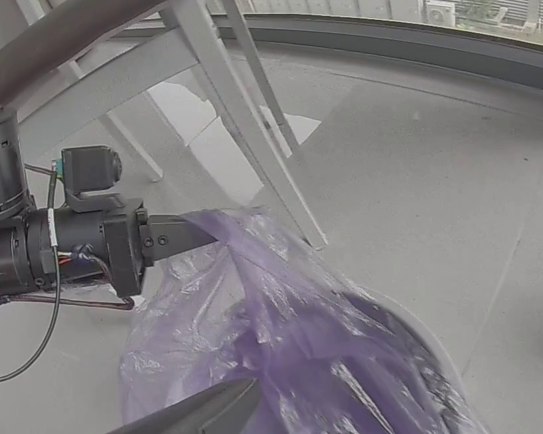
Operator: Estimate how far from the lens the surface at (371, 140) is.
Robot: about 660 millimeters
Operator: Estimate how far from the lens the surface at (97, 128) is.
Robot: about 1348 millimeters
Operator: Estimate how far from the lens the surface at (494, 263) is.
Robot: about 418 millimeters
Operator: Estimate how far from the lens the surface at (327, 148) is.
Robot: about 698 millimeters
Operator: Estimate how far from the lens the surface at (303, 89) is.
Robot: about 865 millimeters
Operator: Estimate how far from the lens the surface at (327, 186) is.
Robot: about 640 millimeters
